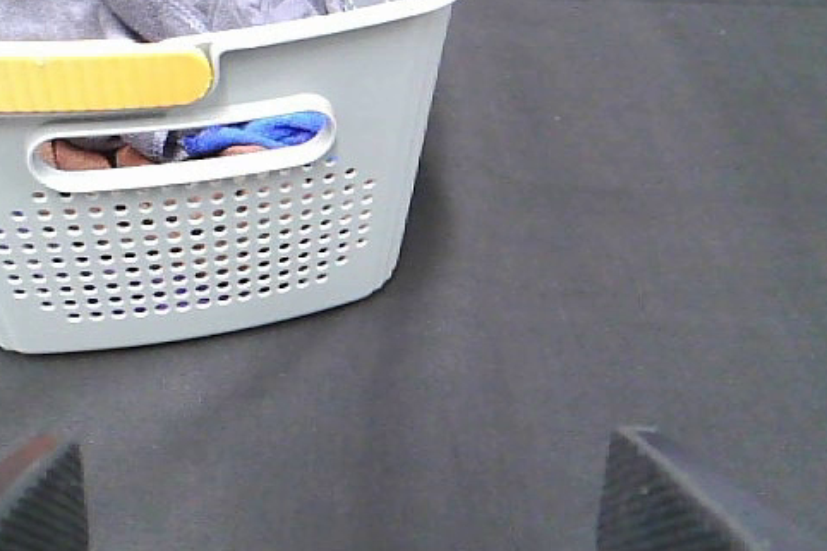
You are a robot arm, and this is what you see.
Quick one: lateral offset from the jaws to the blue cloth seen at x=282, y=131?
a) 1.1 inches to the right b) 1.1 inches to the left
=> b
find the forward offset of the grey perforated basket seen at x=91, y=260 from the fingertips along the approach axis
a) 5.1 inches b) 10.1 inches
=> b
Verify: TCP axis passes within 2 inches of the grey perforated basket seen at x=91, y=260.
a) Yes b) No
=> b
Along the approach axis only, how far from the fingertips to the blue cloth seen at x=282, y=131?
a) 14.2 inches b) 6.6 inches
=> a
